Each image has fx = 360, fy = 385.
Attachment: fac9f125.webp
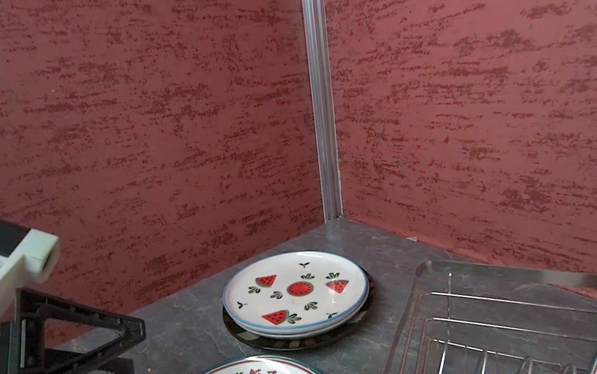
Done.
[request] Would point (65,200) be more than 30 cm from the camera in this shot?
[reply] yes
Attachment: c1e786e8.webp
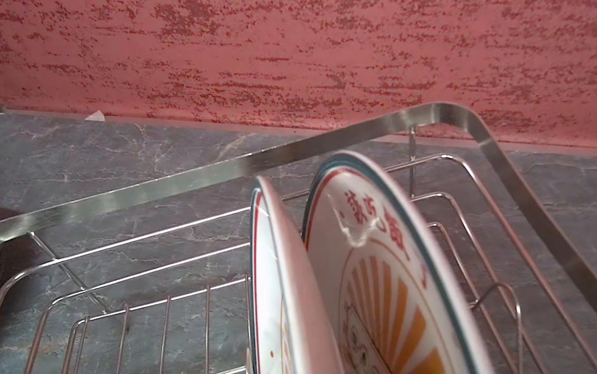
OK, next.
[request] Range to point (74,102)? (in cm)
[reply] 53.8
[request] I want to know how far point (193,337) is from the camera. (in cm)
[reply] 26.6
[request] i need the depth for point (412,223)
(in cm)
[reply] 8.6
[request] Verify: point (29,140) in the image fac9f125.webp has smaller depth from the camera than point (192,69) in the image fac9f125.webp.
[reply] yes
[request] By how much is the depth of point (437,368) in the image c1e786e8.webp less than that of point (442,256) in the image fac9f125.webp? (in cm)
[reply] 52.0
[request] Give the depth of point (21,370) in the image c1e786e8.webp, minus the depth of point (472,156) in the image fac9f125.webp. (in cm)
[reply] -29.6
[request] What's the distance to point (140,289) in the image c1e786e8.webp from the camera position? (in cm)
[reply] 30.5
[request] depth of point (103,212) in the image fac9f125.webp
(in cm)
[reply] 59.6
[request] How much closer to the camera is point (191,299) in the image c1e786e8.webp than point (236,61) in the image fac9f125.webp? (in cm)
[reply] 41.3
